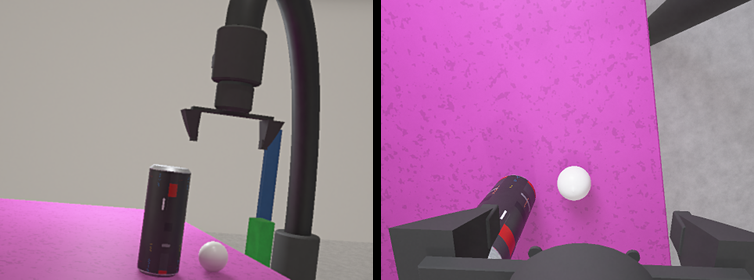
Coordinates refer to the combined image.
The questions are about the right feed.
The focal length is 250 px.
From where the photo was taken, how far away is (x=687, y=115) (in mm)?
1033

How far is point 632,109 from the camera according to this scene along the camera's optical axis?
0.961ft

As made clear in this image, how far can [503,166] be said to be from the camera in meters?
0.323

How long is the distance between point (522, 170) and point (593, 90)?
13.1 centimetres

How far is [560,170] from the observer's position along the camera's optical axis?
0.318 meters

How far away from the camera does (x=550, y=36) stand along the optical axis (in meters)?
0.280

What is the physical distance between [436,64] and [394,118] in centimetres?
8.6

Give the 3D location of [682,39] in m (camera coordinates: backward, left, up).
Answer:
(-0.962, -0.447, 0.390)

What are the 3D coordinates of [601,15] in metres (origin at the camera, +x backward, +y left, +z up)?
(-0.271, -0.037, 0.133)

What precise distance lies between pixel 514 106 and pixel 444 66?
0.089m

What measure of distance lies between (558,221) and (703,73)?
93.3 centimetres

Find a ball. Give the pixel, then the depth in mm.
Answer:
(574, 183), 280 mm

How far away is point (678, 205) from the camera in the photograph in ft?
3.720

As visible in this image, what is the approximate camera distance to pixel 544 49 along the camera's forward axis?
0.932 feet

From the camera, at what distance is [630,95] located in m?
0.289
